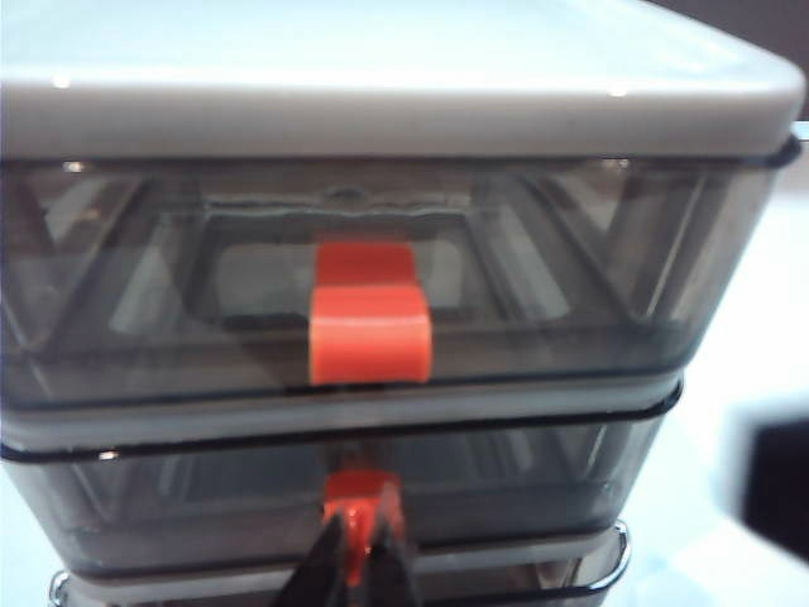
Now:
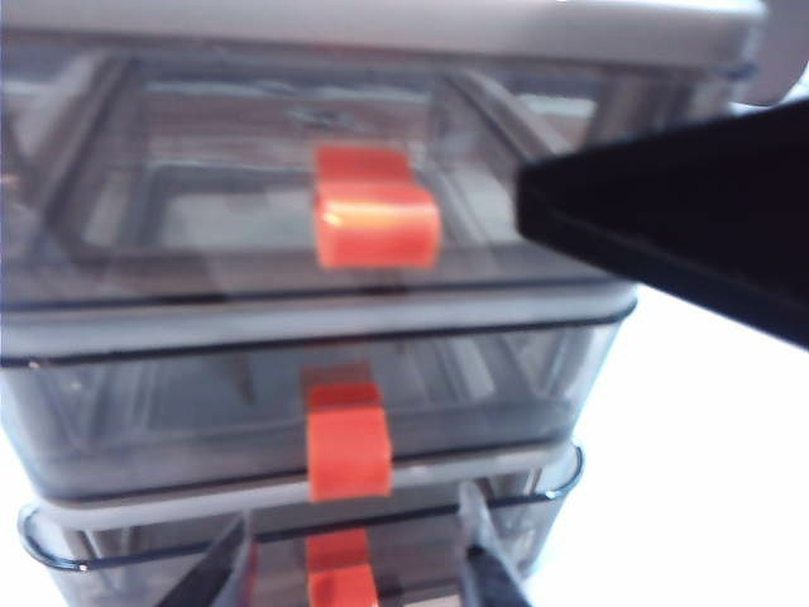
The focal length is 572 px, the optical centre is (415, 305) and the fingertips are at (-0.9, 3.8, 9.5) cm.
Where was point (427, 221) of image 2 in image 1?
[417, 334]
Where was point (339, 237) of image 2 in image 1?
[322, 351]
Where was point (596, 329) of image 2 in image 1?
[631, 422]
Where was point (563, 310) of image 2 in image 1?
[589, 402]
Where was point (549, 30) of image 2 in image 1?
[557, 131]
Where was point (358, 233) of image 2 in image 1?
[341, 348]
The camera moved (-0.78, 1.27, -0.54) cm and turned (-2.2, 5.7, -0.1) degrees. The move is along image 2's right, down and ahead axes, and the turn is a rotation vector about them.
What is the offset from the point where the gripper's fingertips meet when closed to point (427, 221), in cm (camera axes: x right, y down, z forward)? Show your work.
Match in image 1: (417, 334)
Lens distortion: small
Corrected for the turn = (417, 334) rotated by (2.2, -5.7, 0.1) degrees = (360, 312)
Shift in y = 312 - 221 = 91 px
Pixels from centre = 312 - 305 = 7 px
Depth = (focal length * move down - pixels from centre * move ahead) / shift = (572 * 1.27 - 7 * (-0.54)) / 91 = (726.44 - (-3.78)) / 91 = 730.22 / 91 = 8.0 cm
Right of the camera = (x - centre x) * depth / focal length = (427 - 415) * 8.0 / 572 = 0.2 cm
Down from the camera = (y - centre y) * depth / focal length = (221 - 305) * 8.0 / 572 = -1.2 cm
From the fingertips = (right, down, depth) - fingertips = (0.2, -1.2, 8.0) - (-0.9, 3.8, 9.5) = (1.1, -5.0, -1.5) cm
Between the fingers? no
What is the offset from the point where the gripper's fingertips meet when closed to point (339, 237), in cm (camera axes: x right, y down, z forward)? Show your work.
Match in image 1: (322, 351)
Lens distortion: small
Corrected for the turn = (322, 351) rotated by (2.2, -5.7, 0.1) degrees = (263, 329)
Shift in y = 329 - 237 = 92 px
Pixels from centre = 329 - 305 = 24 px
Depth = (focal length * move down - pixels from centre * move ahead) / shift = (572 * 1.27 - 24 * (-0.54)) / 92 = (726.44 - (-12.96)) / 92 = 739.4 / 92 = 8.0 cm
Right of the camera = (x - centre x) * depth / focal length = (339 - 415) * 8.0 / 572 = -1.1 cm
Down from the camera = (y - centre y) * depth / focal length = (237 - 305) * 8.0 / 572 = -1.0 cm
From the fingertips = (right, down, depth) - fingertips = (-1.1, -1.0, 8.0) - (-0.9, 3.8, 9.5) = (-0.2, -4.8, -1.5) cm
Between the fingers? no
